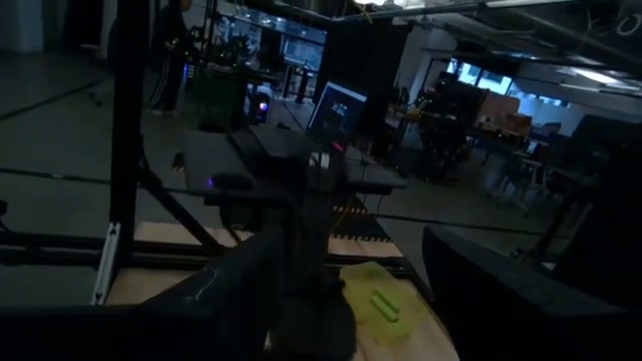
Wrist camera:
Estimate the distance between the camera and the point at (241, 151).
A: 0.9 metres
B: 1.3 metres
B

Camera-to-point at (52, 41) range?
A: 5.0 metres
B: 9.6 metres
A

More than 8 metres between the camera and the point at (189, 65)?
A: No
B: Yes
A

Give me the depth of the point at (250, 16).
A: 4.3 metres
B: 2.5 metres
A

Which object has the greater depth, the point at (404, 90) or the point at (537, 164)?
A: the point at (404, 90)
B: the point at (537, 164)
A

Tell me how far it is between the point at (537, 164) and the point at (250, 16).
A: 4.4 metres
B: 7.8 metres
A

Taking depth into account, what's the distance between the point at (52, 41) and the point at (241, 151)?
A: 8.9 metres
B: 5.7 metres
B

